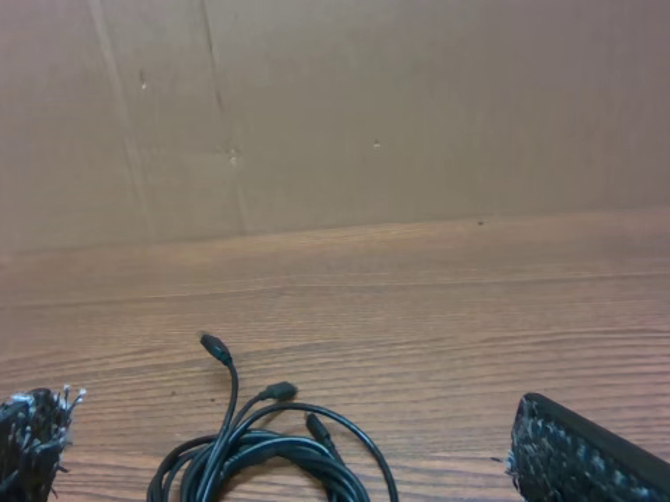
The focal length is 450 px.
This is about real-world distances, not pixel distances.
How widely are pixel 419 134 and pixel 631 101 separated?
0.24m

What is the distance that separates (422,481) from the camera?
281 mm

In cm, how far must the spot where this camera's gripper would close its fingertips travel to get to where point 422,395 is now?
27.0

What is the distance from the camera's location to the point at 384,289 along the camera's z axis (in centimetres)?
48.1

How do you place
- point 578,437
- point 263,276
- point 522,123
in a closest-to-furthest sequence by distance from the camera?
point 578,437, point 263,276, point 522,123

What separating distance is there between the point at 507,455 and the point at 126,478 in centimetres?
25.0

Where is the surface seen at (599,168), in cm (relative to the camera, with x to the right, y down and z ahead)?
(32.7, -10.3, 58.9)

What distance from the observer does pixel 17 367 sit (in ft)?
1.35

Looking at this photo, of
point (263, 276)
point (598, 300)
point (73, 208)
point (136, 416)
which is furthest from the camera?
point (73, 208)

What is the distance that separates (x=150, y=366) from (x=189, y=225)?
286 millimetres

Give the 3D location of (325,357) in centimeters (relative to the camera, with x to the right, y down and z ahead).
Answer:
(-0.9, 9.1, 39.0)

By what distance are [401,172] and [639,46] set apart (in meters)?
0.29

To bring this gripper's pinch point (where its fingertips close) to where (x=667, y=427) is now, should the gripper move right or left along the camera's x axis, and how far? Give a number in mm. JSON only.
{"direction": "right", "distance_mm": 218}

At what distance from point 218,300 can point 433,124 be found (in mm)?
338

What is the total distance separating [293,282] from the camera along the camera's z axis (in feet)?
1.68

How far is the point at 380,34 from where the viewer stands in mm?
533

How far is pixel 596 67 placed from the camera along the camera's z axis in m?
0.54

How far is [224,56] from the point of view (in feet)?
1.80

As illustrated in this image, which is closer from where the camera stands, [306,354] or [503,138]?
[306,354]

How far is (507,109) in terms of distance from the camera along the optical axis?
1.852 feet

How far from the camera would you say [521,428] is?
9.8 centimetres

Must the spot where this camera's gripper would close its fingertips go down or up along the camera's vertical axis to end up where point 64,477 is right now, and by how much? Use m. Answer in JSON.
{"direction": "down", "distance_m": 0.124}

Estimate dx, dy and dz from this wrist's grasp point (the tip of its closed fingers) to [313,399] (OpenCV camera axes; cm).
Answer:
(-0.8, 7.9, 25.3)

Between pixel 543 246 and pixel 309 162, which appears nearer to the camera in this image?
pixel 543 246

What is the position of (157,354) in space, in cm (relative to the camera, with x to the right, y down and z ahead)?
(-16.8, 9.8, 41.3)

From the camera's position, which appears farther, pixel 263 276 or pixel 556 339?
pixel 263 276

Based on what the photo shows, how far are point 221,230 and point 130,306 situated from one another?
0.19 meters
